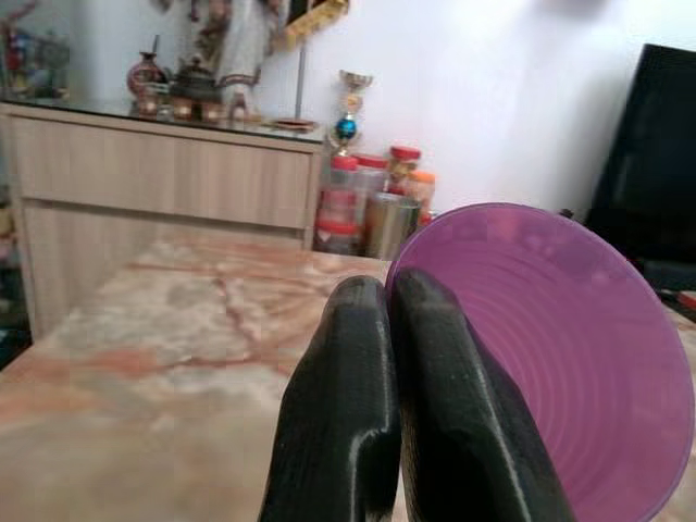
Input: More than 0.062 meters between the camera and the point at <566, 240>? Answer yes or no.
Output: yes
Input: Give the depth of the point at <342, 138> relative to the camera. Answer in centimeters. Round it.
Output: The depth is 136 centimeters.
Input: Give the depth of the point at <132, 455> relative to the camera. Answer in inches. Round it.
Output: 12 inches or so.
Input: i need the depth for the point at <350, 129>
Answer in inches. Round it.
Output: The camera is 53 inches from the point at <350, 129>.
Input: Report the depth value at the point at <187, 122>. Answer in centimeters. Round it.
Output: It's about 84 centimeters away.
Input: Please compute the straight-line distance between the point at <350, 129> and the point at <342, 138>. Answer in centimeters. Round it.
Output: 4 centimeters or so.
